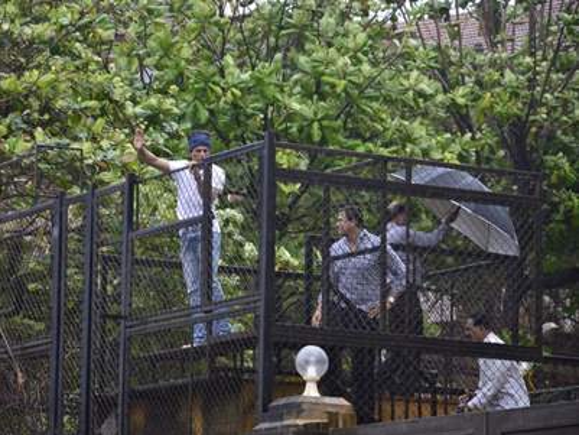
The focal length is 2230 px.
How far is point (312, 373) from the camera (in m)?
14.695
